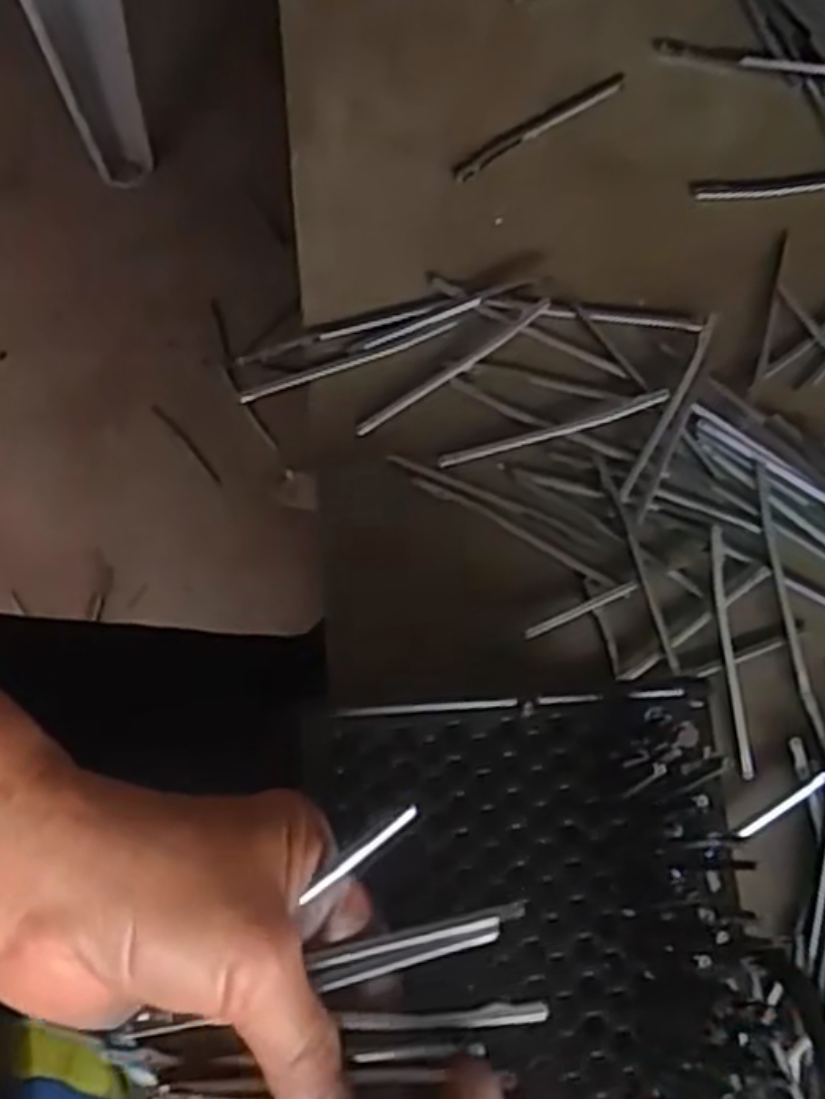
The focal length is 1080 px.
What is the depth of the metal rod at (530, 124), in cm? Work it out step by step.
Endpoints: (452, 175), (624, 75)
Real size ≈ 9.8 cm
Size in pixels = √((624 - 452)² + (175 - 75)²) = 199 px
Distance from the camera = focal length × real size / size in pixels = 1080 × 9.8 / 199 = 53.2 cm
